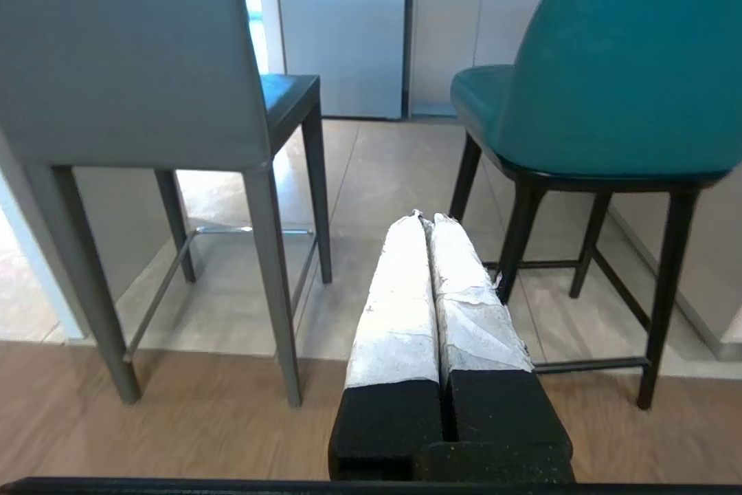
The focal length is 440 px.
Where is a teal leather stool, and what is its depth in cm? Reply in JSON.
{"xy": [635, 100], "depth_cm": 53.7}
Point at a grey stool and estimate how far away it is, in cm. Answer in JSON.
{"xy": [123, 88], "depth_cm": 58.3}
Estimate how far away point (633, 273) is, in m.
1.347
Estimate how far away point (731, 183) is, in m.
0.960
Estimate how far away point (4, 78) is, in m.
0.579
